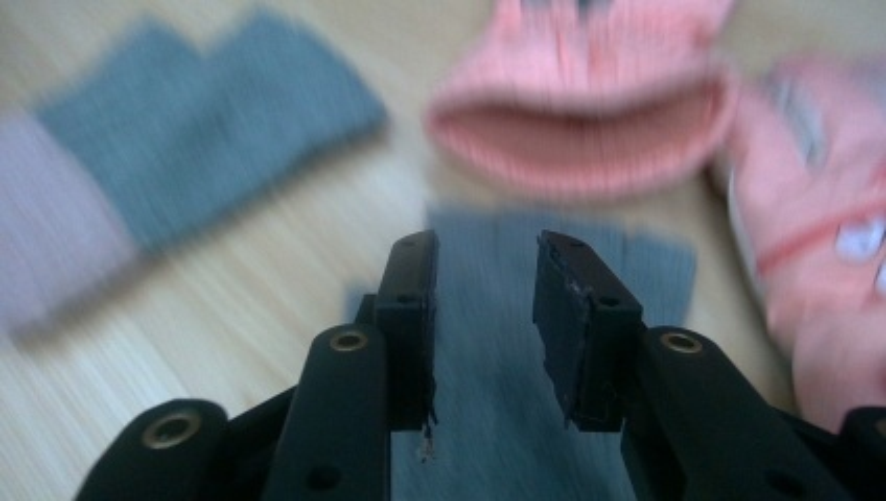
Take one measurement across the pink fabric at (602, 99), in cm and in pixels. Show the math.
Actual size ~ 9.8 cm
Endpoints: (433, 99), (734, 99)
Size in the image = 734 - 433 = 301 px
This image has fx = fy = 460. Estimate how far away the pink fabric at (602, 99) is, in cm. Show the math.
Distance from the camera = focal length * actual size / size in the image = 460 * 9.8 / 301 = 15.0 cm
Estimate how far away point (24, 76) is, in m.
0.195
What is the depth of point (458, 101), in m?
0.156
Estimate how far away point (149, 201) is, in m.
0.156
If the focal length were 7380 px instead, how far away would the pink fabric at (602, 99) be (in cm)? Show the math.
Distance from the camera = focal length * actual size / size in the image = 7380 * 9.8 / 301 = 240.3 cm
